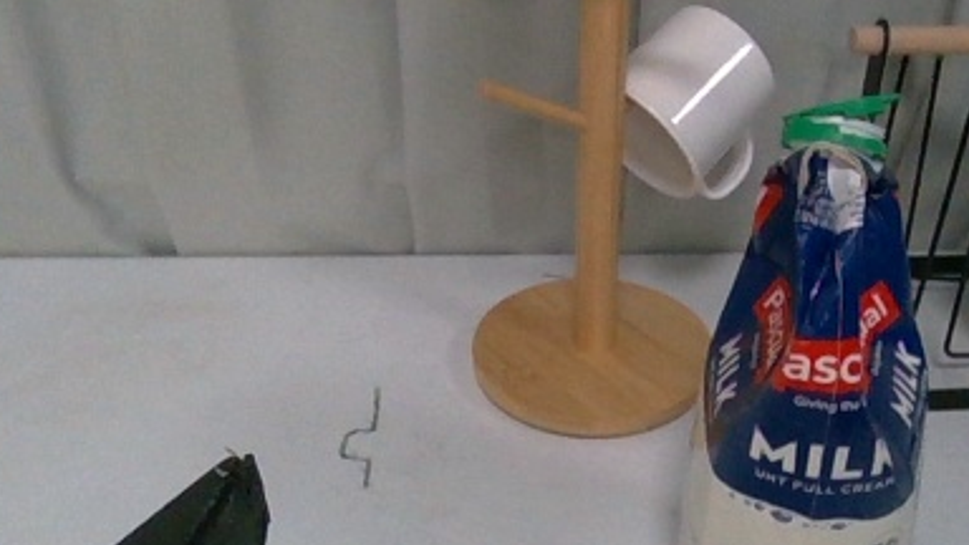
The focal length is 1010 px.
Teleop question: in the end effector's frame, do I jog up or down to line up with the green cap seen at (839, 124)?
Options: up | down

down

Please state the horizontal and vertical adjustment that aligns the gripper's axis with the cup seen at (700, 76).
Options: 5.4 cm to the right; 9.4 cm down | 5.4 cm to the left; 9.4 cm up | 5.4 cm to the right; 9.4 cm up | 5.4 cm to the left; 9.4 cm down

5.4 cm to the right; 9.4 cm down

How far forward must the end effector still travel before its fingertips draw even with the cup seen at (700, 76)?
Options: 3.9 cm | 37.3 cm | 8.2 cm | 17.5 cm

37.3 cm

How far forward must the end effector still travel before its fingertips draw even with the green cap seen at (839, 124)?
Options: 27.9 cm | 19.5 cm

19.5 cm

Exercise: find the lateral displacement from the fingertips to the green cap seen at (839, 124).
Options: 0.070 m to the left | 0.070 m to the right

0.070 m to the right

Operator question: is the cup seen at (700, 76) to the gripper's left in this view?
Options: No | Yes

No

